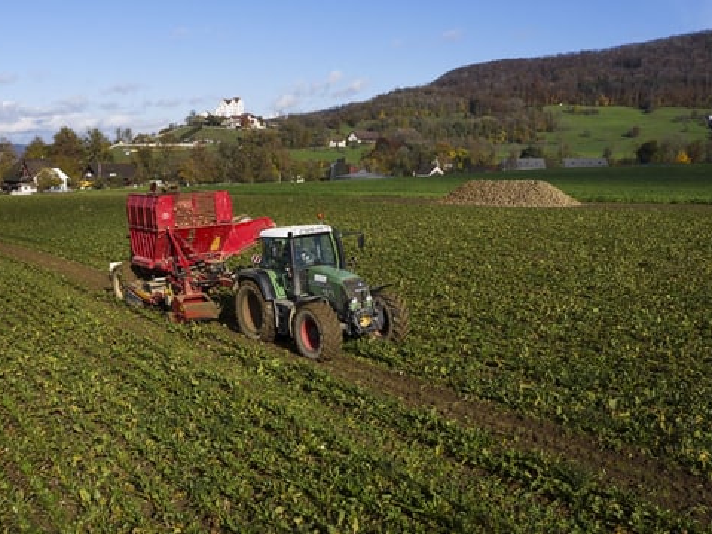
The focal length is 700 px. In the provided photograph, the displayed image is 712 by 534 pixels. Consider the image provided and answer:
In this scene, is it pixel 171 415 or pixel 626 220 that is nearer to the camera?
pixel 171 415

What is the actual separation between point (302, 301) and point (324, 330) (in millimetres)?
1046

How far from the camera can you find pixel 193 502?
7482 millimetres

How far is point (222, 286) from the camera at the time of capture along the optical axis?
657 inches

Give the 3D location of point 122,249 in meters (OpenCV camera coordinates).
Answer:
(-9.67, -0.74, 28.42)

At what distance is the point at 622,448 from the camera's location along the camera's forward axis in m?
8.89

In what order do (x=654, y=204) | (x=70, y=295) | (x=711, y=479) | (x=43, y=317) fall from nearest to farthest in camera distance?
(x=711, y=479) < (x=43, y=317) < (x=70, y=295) < (x=654, y=204)

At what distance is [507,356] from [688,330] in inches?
161

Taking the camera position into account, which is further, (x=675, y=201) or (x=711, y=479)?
(x=675, y=201)

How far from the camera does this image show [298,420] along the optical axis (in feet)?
31.1

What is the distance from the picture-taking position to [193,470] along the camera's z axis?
8.18 m

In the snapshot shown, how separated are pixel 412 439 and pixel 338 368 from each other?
3126 mm

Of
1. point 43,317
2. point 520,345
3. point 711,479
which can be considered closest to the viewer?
point 711,479

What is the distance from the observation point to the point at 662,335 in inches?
541

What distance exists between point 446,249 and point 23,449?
19.1m

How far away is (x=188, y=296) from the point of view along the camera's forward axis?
15326 millimetres

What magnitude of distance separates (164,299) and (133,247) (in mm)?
3047

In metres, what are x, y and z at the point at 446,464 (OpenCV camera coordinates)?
(1.06, 2.33, 8.32)

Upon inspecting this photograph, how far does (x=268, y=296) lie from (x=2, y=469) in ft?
19.8

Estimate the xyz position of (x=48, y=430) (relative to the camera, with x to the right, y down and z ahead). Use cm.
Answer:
(-421, 224, 932)

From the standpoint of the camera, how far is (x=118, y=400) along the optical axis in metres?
10.4

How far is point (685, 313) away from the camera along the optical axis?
1549 centimetres
